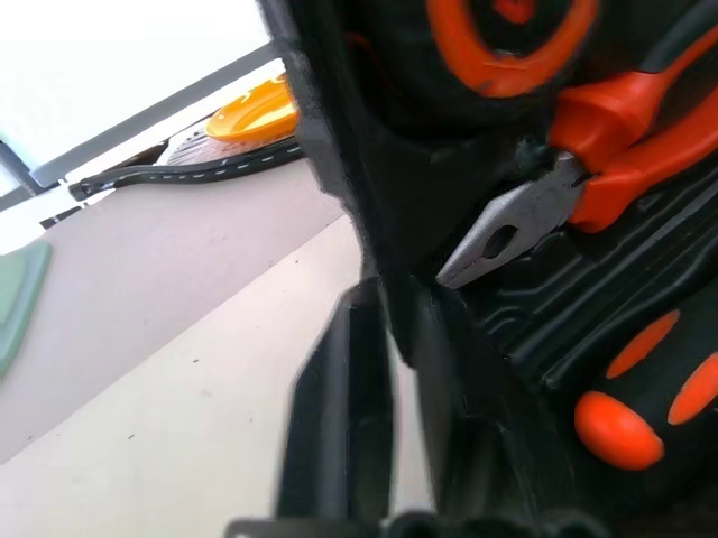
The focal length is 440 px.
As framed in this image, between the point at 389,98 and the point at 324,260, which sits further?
the point at 324,260

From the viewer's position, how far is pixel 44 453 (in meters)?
0.223

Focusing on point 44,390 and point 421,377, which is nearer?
point 421,377

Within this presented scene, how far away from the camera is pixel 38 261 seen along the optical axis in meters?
0.453

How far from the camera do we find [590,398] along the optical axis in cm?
11.4

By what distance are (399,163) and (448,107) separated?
0.045 ft

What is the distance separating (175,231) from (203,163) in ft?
0.308

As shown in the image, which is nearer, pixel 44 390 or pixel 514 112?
pixel 514 112

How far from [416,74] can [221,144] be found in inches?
17.34

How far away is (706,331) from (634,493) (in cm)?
4.7

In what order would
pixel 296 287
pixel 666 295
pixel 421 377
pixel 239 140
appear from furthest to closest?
pixel 239 140 → pixel 296 287 → pixel 666 295 → pixel 421 377

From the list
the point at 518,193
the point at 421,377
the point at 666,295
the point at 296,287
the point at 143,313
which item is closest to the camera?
the point at 421,377

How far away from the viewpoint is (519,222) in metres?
0.118

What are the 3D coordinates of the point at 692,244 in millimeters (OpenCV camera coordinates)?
(105, -8, 137)

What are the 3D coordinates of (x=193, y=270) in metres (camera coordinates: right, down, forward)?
(-0.116, 0.000, 0.309)

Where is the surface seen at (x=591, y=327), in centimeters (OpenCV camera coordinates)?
(7.1, 1.8, 13.4)

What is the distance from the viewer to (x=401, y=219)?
9.1 cm

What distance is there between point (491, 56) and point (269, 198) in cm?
29.8

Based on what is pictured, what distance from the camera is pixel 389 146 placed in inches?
3.25

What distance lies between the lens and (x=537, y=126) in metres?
0.109

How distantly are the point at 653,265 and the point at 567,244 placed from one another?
0.029 meters

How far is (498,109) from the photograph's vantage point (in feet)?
0.294

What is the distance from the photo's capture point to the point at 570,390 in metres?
0.127
